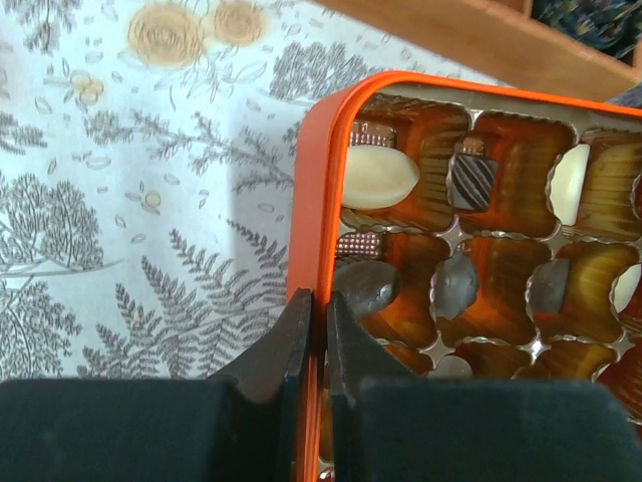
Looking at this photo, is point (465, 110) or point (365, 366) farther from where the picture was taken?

point (465, 110)

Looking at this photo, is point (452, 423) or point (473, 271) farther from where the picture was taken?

point (473, 271)

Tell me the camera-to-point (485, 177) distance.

175 millimetres

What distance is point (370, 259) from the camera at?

180 millimetres

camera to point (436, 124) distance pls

166 millimetres

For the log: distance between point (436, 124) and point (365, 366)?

113 millimetres

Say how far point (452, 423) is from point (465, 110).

143 millimetres

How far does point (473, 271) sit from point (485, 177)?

39 millimetres

